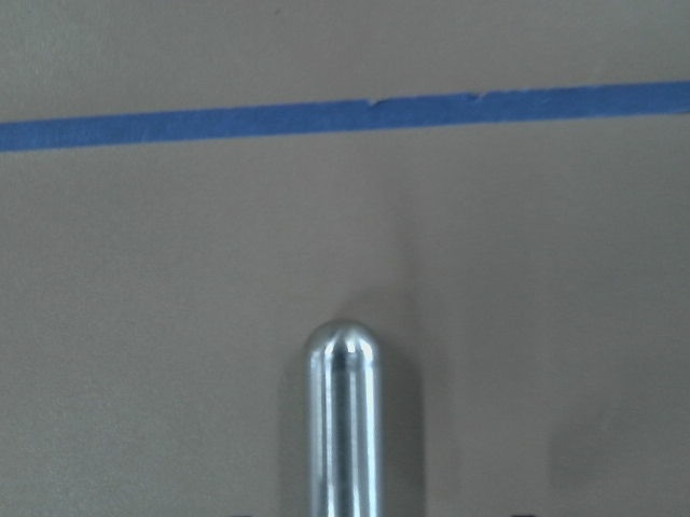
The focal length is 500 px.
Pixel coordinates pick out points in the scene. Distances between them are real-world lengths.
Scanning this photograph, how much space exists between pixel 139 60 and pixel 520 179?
12.8 cm

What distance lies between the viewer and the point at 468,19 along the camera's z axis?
0.507 ft

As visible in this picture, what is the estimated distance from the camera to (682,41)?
15.1 centimetres

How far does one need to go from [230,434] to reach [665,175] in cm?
16.2

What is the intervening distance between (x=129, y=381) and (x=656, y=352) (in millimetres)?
172

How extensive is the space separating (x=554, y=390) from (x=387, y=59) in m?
0.117

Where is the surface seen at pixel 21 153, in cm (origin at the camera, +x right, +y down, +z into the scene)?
(-10.8, -3.6, 16.7)

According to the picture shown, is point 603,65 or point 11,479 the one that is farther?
point 11,479

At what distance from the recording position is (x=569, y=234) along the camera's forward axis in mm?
157

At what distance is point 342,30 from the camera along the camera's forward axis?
0.157 metres

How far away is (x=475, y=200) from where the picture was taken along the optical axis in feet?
0.520

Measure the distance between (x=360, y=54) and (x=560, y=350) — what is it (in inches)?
4.45

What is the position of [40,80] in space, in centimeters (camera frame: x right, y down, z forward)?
(-10.0, -6.0, 16.4)

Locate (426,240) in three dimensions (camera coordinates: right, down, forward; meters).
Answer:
(0.026, -0.007, 0.160)

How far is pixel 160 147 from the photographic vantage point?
164 millimetres

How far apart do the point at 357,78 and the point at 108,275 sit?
0.342 feet

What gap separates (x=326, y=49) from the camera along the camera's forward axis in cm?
15.8

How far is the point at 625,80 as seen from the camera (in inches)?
6.03

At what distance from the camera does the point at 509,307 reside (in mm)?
160
